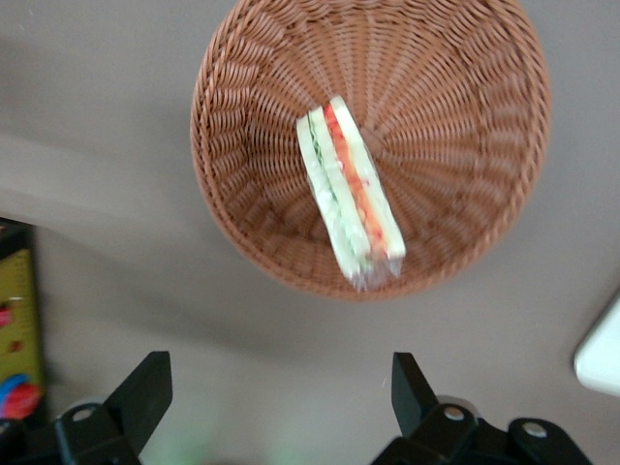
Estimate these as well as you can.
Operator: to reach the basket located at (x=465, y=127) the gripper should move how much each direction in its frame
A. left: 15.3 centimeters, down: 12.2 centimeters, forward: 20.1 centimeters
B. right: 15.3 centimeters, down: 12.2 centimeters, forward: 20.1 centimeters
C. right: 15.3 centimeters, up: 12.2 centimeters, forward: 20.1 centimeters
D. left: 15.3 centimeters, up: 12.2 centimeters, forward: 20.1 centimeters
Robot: C
